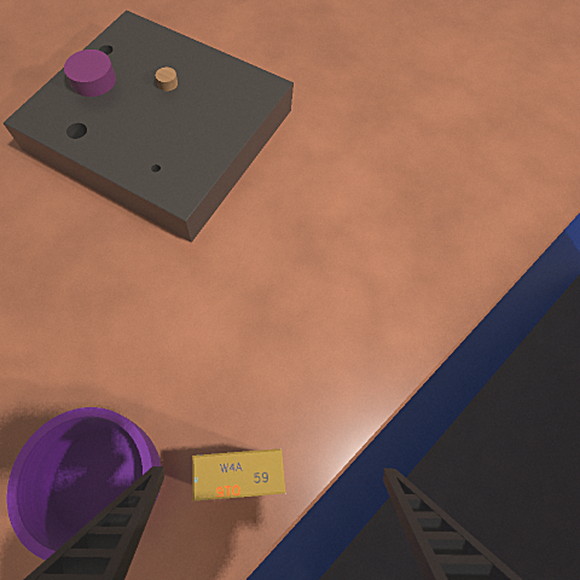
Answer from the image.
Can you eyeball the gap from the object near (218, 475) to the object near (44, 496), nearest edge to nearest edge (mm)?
About 23 mm
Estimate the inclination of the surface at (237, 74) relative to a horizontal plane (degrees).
About 0°
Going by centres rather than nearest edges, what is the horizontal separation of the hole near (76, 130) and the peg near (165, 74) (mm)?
About 74 mm
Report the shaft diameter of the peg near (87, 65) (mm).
About 33 mm
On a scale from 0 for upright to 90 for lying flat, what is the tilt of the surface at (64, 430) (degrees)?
About 3°
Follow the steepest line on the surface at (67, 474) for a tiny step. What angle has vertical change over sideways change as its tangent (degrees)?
About 0°
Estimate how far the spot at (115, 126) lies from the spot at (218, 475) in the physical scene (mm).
About 242 mm
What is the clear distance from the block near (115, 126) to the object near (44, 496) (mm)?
About 120 mm
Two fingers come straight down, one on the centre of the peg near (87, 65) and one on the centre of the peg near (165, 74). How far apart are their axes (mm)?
About 55 mm
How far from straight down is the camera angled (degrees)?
About 24°
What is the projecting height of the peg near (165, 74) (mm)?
About 8 mm
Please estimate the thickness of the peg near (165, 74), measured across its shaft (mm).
About 15 mm
